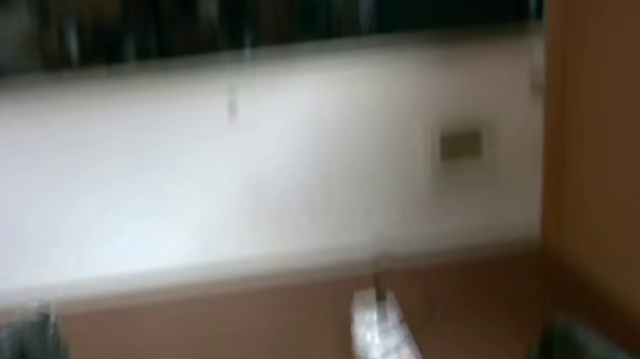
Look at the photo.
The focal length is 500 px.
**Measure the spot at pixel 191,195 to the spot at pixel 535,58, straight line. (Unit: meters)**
0.670 m

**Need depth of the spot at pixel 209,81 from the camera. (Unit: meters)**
0.825 m

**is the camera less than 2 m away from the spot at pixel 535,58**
yes

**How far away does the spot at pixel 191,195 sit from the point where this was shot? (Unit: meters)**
0.896 m

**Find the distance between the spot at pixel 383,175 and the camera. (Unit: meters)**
0.935 m

